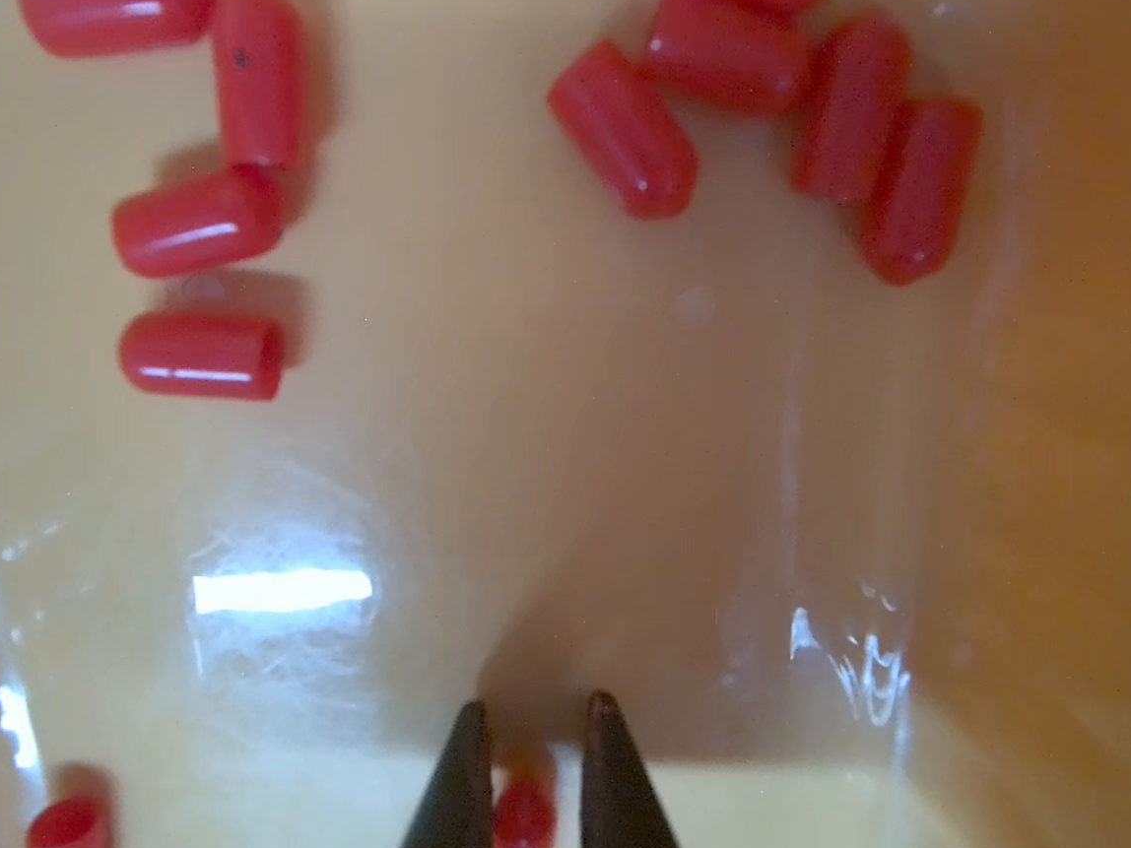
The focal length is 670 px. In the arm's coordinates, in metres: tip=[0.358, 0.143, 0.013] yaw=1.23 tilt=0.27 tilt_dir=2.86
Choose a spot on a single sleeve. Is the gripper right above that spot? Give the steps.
Single sleeve: pixel (521, 845)
Spot straight below the gripper: (539, 728)
Offset right in the picture ≈ -0.002 m
Offset up in the picture ≈ -0.016 m
Picture right, in the arm's axes = (cos(yaw), sin(yaw)) = (cos(1.23), sin(1.23)) = (0.334, 0.942)
Picture up, in the arm's axes = (-sin(yaw), cos(yaw)) = (-0.942, 0.334)
Move = offset right × picture right + offset up × picture up = -0.002 × (0.334, 0.942) + (-0.016) × (-0.942, 0.334) = (0.014, -0.007) m
Goal = tip + move = (0.358, 0.143) + (0.014, -0.007) = (0.372, 0.136) m
Length of the move = √(0.014² + (-0.007)²) = 0.016 m
Lined up (within 0.02 m)? 0.016 < 0.02, so yes
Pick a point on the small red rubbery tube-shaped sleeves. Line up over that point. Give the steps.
Small red rubbery tube-shaped sleeves: pixel (733, 46)
Spot straight below the gripper: (539, 728)
Offset right in the picture ≈ 0.021 m
Offset up in the picture ≈ 0.085 m
Picture right, in the arm's axes = (cos(yaw), sin(yaw)) = (cos(1.23), sin(1.23)) = (0.334, 0.942)
Picture up, in the arm's axes = (-sin(yaw), cos(yaw)) = (-0.942, 0.334)
Move = offset right × picture right + offset up × picture up = 0.021 × (0.334, 0.942) + 0.085 × (-0.942, 0.334) = (-0.073, 0.048) m
Goal = tip + move = (0.358, 0.143) + (-0.073, 0.048) = (0.285, 0.191) m
Length of the move = √((-0.073)² + 0.048²) = 0.087 m
Already lined up (within 0.02 m)? 0.087 ≥ 0.02, so no
